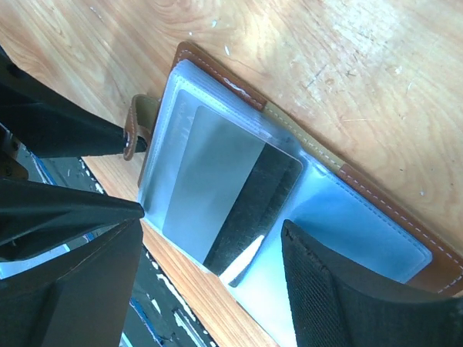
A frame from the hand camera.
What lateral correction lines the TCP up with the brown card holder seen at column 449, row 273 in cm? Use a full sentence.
The TCP must translate sideways to align with the brown card holder seen at column 449, row 273, by 9 centimeters right.

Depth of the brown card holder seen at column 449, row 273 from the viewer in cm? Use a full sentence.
Seen from the camera, the brown card holder seen at column 449, row 273 lies at a depth of 12 centimeters.

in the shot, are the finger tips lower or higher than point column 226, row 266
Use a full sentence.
The finger tips are higher in the shot.

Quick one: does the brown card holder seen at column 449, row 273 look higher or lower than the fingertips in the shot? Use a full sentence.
In the shot, the brown card holder seen at column 449, row 273 appears lower than the fingertips.

